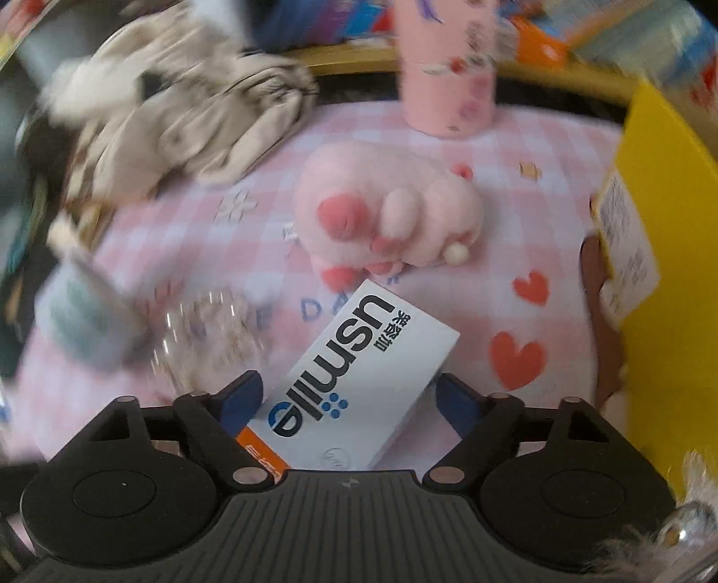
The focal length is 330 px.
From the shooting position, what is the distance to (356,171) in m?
0.147

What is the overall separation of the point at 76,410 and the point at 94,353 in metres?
0.100

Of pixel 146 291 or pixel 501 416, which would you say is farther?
pixel 146 291

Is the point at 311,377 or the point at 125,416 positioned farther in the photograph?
the point at 311,377

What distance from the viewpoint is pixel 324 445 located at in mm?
111

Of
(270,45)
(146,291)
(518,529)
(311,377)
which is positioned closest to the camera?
(518,529)

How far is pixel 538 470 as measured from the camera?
0.052m

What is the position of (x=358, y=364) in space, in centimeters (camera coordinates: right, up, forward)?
(0.5, -2.6, 13.1)

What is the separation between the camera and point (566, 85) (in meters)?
0.243

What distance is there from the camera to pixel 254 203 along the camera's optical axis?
0.851ft

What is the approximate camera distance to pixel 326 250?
6.79 inches

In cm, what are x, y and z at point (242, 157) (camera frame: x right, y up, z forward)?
(-9.5, 12.8, 27.5)

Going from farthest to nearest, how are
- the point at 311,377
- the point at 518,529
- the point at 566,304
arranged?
the point at 566,304 > the point at 311,377 > the point at 518,529

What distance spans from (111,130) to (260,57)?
159 mm

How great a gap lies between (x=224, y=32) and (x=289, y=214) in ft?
0.719

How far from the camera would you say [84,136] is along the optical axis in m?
0.274

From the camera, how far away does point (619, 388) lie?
0.142 m

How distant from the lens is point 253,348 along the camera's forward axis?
0.193 m

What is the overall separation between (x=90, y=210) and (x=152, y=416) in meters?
0.336

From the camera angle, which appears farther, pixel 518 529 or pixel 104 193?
pixel 104 193

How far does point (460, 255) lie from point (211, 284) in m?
0.168

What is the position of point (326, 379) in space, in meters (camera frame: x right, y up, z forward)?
(-0.008, -0.030, 0.123)

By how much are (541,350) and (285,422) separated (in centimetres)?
14.2
